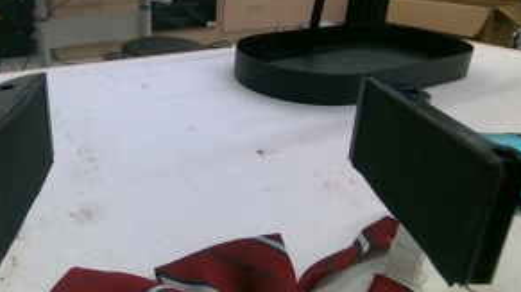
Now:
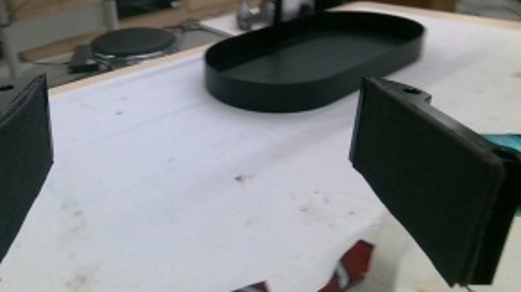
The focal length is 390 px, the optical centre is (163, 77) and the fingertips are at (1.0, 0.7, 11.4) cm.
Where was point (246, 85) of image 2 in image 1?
[276, 71]
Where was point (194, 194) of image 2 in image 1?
[212, 159]
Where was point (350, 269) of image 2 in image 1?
[371, 240]
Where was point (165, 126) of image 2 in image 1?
[190, 101]
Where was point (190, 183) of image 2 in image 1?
[209, 150]
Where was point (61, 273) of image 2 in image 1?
[67, 205]
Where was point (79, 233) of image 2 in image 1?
[91, 176]
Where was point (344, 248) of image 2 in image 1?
[367, 222]
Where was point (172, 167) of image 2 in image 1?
[193, 135]
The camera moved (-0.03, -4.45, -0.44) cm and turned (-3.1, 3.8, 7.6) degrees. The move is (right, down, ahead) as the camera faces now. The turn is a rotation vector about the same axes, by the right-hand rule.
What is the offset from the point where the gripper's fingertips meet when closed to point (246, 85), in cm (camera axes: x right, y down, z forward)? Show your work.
Match in image 1: (276, 71)
Lens distortion: small
Corrected for the turn = (276, 71) rotated by (3.1, -3.8, -7.6) degrees = (246, 37)
Disparity in y = 37 − 85 = -48 px
Pixels from centre = 37 − 77 = -40 px
Depth = (focal length × move down − pixels from centre × move ahead) ÷ disparity = (390 × (-4.45) − (-40) × (-0.44)) ÷ (-48) = (-1735.5 − 17.6) ÷ (-48) = -1753.1 ÷ (-48) = 36.5 cm
Right of the camera = (x − centre x) × depth ÷ focal length = (246 − 163) × 36.5 ÷ 390 = 7.8 cm
Down from the camera = (y − centre y) × depth ÷ focal length = (85 − 77) × 36.5 ÷ 390 = 0.7 cm
From the fingertips = (right, down, depth) − fingertips = (7.8, 0.7, 36.5) − (1.0, 0.7, 11.4) = (6.8, 0.0, 25.1) cm
Between the fingers? no
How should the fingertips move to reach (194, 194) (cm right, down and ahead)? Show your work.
Match in image 1: (212, 159)
Lens distortion: small
Corrected for the turn = (212, 159) rotated by (3.1, -3.8, -7.6) degrees = (194, 131)
Disparity in y = 131 − 194 = -63 px
Pixels from centre = 131 − 77 = 54 px
Depth = (focal length × move down − pixels from centre × move ahead) ÷ disparity = (390 × (-4.45) − 54 × (-0.44)) ÷ (-63) = (-1735.5 − (-23.76)) ÷ (-63) = -1711.74 ÷ (-63) = 27.2 cm
Right of the camera = (x − centre x) × depth ÷ focal length = (194 − 163) × 27.2 ÷ 390 = 2.2 cm
Down from the camera = (y − centre y) × depth ÷ focal length = (194 − 77) × 27.2 ÷ 390 = 8.2 cm
From the fingertips = (right, down, depth) − fingertips = (2.2, 8.2, 27.2) − (1.0, 0.7, 11.4) = (1.2, 7.5, 15.8) cm
Between the fingers? no
